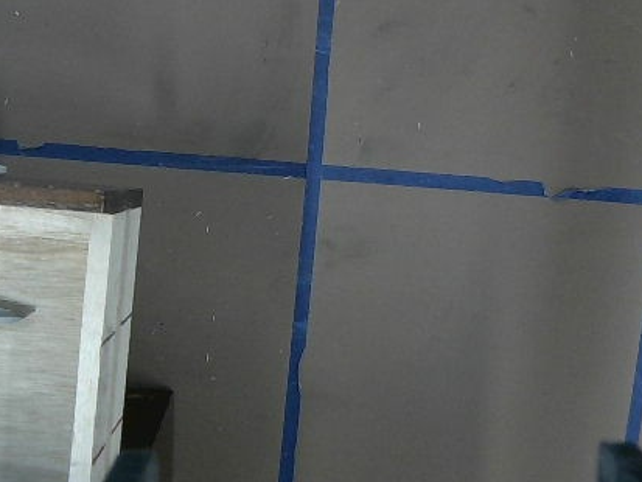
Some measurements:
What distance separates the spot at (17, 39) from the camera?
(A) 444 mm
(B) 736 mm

A

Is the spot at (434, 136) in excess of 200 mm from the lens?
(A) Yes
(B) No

A

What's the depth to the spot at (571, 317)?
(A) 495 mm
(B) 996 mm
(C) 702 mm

A

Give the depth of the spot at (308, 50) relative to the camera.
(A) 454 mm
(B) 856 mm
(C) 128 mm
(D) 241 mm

A

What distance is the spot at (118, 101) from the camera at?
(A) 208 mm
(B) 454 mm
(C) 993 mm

B

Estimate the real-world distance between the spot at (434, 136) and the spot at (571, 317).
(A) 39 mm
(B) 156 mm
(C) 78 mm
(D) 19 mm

B

